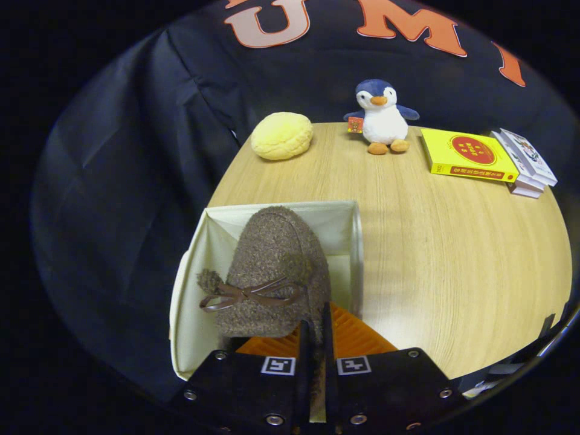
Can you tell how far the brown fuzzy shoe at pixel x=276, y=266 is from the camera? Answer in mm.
Close to 136 millimeters.
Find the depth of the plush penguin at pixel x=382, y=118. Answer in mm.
The plush penguin at pixel x=382, y=118 sits about 391 millimeters away.
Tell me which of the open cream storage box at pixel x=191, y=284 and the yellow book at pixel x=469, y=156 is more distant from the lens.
The farther one is the yellow book.
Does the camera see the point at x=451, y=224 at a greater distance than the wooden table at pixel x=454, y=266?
yes
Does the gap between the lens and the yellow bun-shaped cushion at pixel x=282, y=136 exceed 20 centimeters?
yes
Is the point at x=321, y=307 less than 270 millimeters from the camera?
yes
